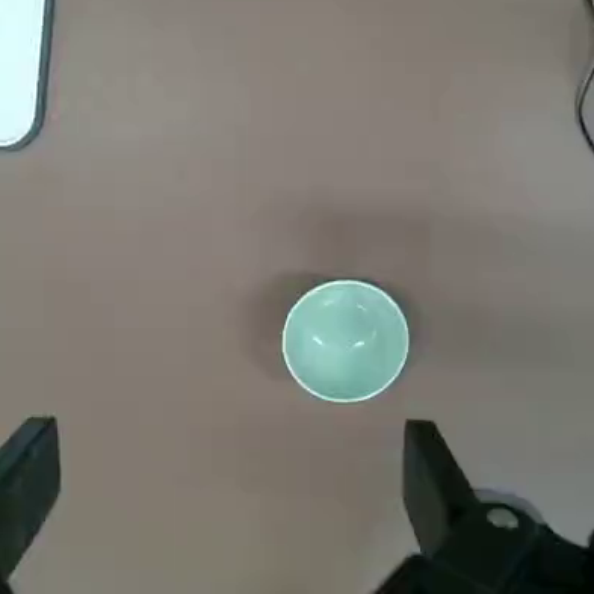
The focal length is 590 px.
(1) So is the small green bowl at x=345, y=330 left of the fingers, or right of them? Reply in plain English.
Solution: The small green bowl at x=345, y=330 is positioned to the gripper's right.
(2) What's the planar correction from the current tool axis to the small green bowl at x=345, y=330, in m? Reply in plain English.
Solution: To center the small green bowl at x=345, y=330 on the tool axis, the gripper moves 0.081 m to the right and 0.096 m down.
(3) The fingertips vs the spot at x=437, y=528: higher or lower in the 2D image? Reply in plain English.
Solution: The fingertips are higher in the 2D image.
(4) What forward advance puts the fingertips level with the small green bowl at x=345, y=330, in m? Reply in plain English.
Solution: The axial distance from the jaws to the small green bowl at x=345, y=330 is 0.431 m.
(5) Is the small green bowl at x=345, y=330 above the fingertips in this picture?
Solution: Yes.
